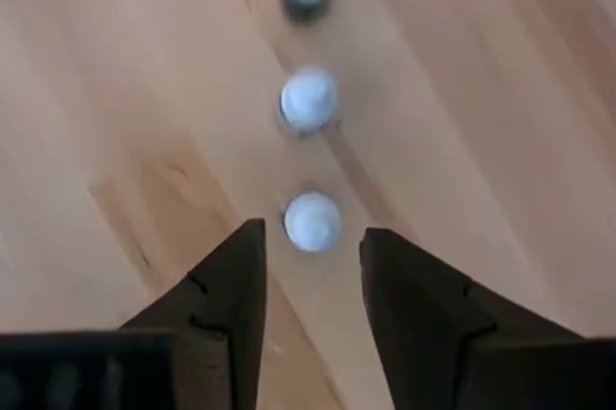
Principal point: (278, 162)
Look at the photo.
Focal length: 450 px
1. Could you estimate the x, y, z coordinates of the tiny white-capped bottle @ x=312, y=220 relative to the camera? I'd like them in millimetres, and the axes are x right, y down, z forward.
(10, 17, 134)
